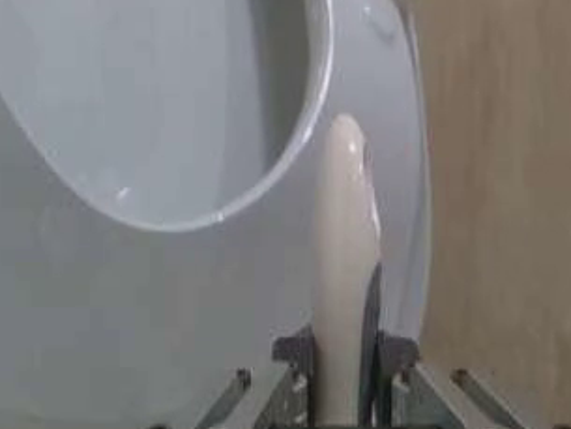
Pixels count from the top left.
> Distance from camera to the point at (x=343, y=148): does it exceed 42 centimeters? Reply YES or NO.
NO
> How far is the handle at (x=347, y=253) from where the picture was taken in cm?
Depth: 18.8 centimeters.
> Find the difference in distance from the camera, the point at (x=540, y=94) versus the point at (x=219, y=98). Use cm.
28.4 centimeters.
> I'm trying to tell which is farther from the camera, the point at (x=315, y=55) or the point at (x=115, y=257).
The point at (x=315, y=55), by depth.
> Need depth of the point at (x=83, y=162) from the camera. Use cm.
That's 29.1 centimeters.
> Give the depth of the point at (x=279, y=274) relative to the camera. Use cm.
Its depth is about 30.3 centimeters.
